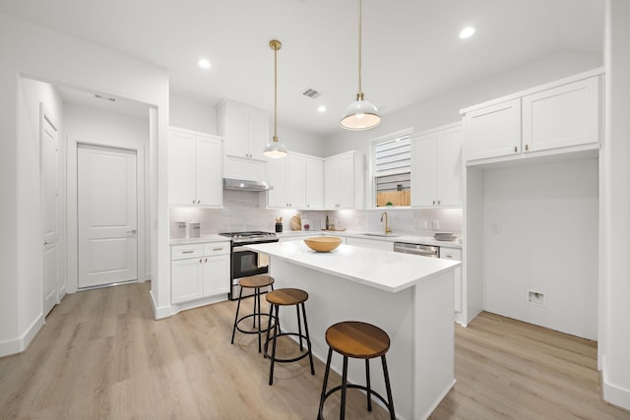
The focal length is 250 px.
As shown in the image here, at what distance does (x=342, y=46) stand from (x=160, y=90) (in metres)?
2.20

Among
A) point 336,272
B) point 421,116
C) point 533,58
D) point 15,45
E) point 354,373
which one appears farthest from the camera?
point 421,116

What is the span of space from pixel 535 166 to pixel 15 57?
5.32m

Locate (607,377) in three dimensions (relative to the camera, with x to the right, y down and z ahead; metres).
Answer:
(2.02, 1.15, 1.73)

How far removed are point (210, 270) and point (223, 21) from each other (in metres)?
2.90

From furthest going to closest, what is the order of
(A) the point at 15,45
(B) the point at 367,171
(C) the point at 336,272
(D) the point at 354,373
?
1. (B) the point at 367,171
2. (A) the point at 15,45
3. (D) the point at 354,373
4. (C) the point at 336,272

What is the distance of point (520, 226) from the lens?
2965 millimetres

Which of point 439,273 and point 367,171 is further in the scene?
point 367,171

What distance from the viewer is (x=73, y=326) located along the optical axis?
2.83m

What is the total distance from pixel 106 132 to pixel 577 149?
621cm

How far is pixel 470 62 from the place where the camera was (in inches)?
115

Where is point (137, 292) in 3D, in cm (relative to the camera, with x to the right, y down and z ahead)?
(-285, 133, 402)

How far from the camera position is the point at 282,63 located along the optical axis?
2.98 m

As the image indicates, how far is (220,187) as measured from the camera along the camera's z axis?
3877mm

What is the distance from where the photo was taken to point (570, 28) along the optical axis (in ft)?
7.57

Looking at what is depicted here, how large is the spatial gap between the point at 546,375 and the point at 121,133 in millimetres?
6285

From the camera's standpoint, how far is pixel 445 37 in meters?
2.50

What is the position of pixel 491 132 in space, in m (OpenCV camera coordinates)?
(1.93, -0.85, 2.74)

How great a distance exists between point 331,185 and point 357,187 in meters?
0.63

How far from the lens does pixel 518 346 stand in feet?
7.92

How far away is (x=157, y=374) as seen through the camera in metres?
2.01

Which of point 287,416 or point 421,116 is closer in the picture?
point 287,416

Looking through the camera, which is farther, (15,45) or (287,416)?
(15,45)
